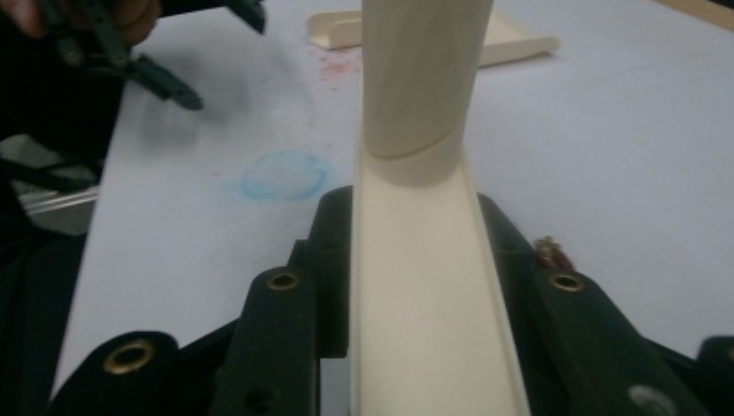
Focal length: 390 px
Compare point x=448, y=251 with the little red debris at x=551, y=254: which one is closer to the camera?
point x=448, y=251
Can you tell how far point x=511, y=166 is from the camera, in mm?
approximately 222 millimeters
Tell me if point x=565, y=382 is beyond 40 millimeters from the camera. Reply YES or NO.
YES
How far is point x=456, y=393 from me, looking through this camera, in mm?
approximately 62 millimeters
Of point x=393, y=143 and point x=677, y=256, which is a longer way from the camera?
point x=677, y=256
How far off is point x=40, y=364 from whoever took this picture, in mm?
approximately 187 millimeters
